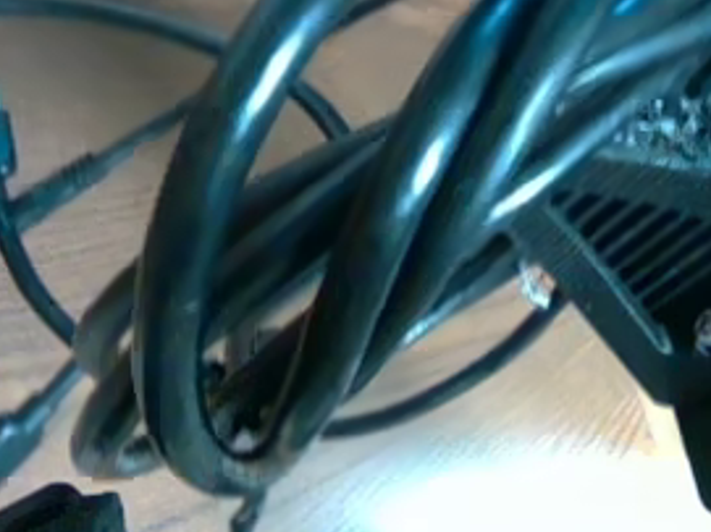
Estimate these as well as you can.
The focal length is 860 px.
Estimate the depth separation of the surface at (447, 504) relative to the surface at (48, 362). Answer: 19.2cm.
Find the depth of the surface at (392, 247). Answer: 8.5cm.
Give me the depth of the surface at (578, 90). Answer: 9.3cm.
i need the depth for the surface at (442, 79) Answer: 8.2cm.
Is the surface at (402, 161) at less than 3.4cm from the camera? Answer: Nope.
How far away from the viewer does the surface at (326, 11) sit? Answer: 7.7cm.
